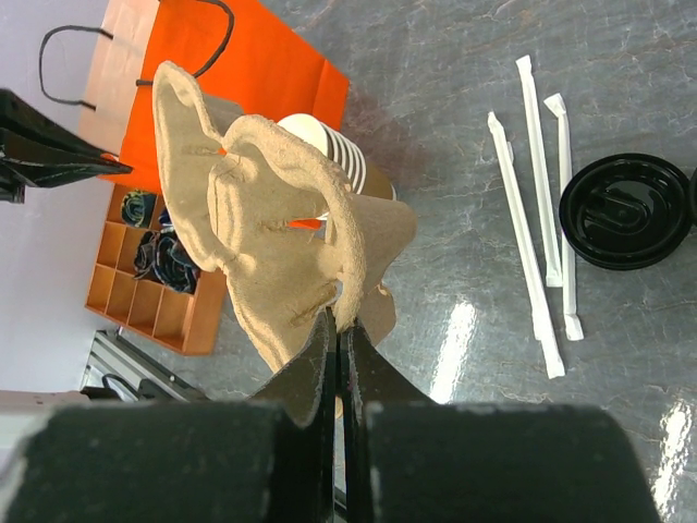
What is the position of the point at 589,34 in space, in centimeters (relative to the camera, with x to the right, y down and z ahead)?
(23.9, -22.4, 41.4)

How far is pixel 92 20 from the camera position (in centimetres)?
74.5

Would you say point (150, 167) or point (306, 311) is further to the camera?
point (150, 167)

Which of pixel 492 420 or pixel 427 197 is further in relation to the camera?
pixel 427 197

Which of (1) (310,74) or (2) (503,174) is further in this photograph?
(1) (310,74)

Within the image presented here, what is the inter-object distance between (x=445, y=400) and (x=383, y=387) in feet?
1.269

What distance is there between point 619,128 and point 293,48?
1.157ft

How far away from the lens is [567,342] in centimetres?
38.3

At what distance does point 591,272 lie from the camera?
382 millimetres

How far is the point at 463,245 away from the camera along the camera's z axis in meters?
0.454

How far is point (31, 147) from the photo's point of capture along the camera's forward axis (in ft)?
1.099

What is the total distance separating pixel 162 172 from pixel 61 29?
0.671 m

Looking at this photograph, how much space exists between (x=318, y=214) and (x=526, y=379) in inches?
12.12

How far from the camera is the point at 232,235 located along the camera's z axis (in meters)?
0.190

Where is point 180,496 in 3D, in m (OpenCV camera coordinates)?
(-0.012, 0.016, 0.030)

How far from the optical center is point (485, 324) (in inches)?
16.89

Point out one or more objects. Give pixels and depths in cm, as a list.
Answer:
- pulp carrier (272, 218): 18.8 cm

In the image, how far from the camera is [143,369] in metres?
0.752
